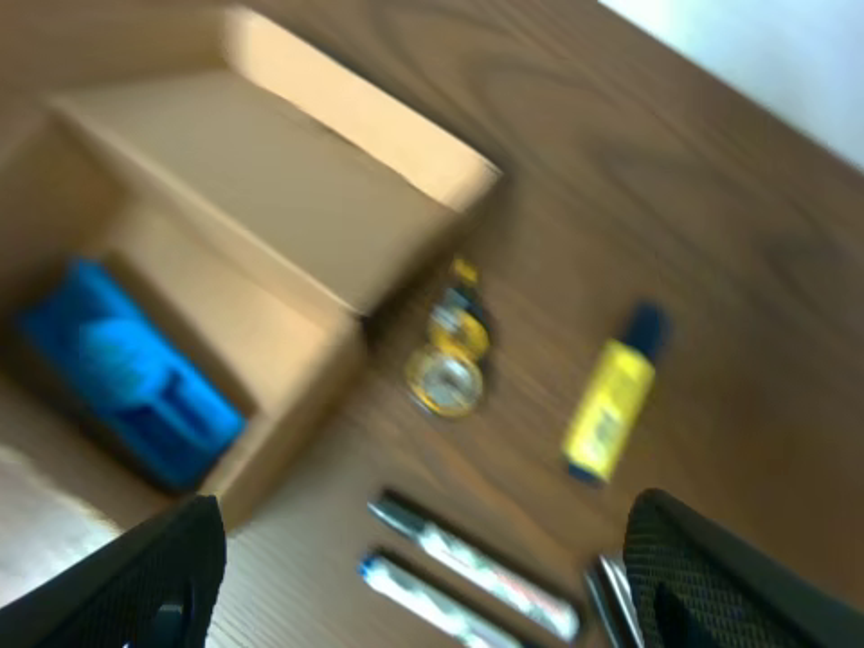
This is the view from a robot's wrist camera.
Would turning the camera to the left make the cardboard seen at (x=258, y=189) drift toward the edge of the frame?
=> no
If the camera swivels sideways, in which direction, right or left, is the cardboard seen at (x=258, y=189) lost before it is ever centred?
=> right
